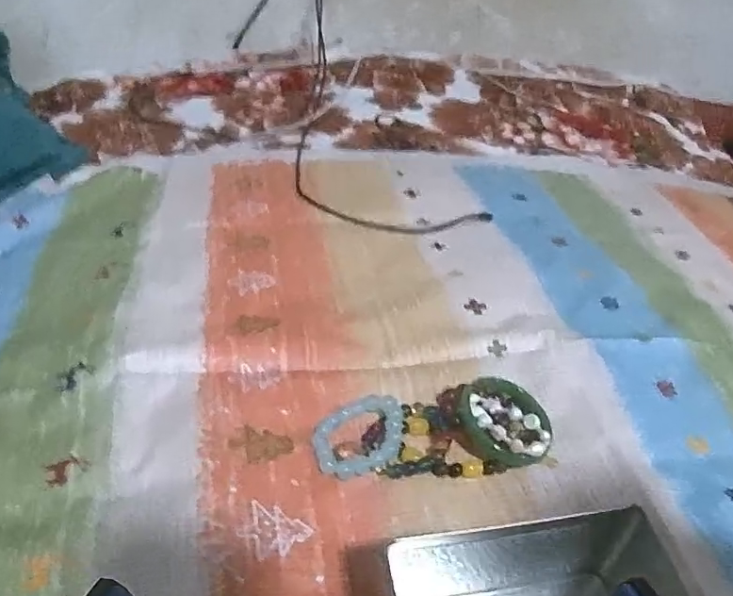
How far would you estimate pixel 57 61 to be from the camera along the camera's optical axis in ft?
3.069

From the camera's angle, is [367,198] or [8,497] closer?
[8,497]

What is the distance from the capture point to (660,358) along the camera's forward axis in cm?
46.5

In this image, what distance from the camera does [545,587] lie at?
0.276 metres

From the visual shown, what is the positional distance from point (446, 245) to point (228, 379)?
0.281 m

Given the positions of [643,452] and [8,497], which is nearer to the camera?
[8,497]

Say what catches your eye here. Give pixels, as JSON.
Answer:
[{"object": "black cable", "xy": [361, 223]}, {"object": "green bangle", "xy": [506, 417]}, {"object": "pale blue bead bracelet", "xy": [355, 439]}, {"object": "dark multicolour bead bracelet", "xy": [437, 457]}]

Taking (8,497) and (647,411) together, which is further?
(647,411)

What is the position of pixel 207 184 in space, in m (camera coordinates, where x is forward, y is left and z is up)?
(0.674, 0.188, 0.142)

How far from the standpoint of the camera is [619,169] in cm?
86.9

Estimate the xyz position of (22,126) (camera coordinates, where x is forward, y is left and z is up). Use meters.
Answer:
(0.717, 0.492, 0.276)

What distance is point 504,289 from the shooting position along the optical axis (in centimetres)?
53.2

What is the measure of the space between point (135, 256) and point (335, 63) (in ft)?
2.053

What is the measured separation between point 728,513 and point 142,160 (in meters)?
0.763

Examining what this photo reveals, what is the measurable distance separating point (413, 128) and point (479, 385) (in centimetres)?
57.1

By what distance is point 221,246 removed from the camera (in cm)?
55.8

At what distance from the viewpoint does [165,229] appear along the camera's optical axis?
0.583 m

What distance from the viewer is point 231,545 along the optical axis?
11.34 inches
